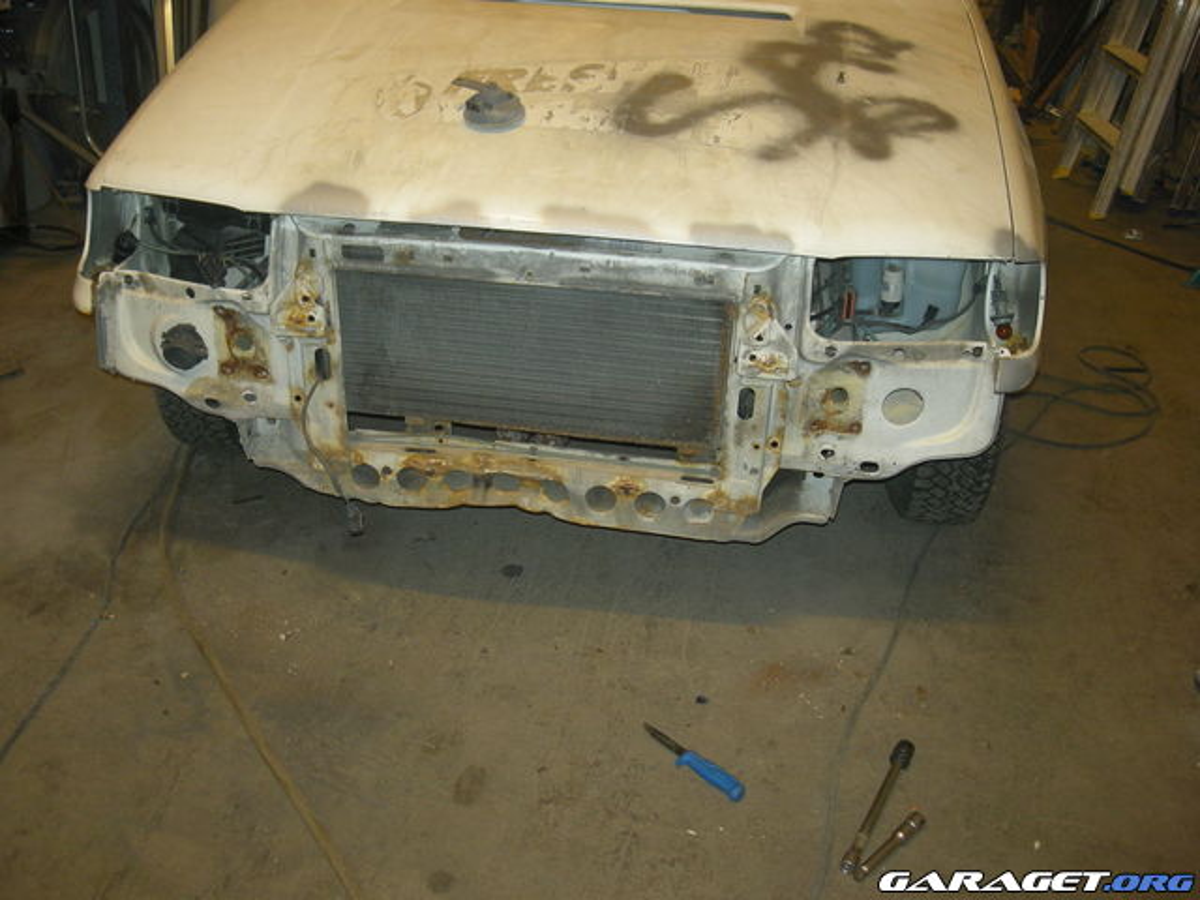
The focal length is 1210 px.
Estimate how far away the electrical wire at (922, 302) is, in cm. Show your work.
Opposite edges: (845, 294), (981, 288)
True size across the view ≈ 21.9 cm
Size in the image = √((981 - 845)² + (294 - 288)²) = 136 px
Distance from the camera = focal length × true size / size in the image = 1210 × 21.9 / 136 = 194.8 cm
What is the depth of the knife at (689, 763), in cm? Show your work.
Opposite edges: (644, 728), (744, 796)
True size across the view ≈ 18.5 cm
Size in the image = √((744 - 644)² + (796 - 728)²) = 121 px
Distance from the camera = focal length × true size / size in the image = 1210 × 18.5 / 121 = 185.0 cm
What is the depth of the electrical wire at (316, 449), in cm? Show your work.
Opposite edges: (316, 373), (344, 503)
True size across the view ≈ 22.8 cm
Size in the image = √((344 - 316)² + (503 - 373)²) = 133 px
Distance from the camera = focal length × true size / size in the image = 1210 × 22.8 / 133 = 207.4 cm
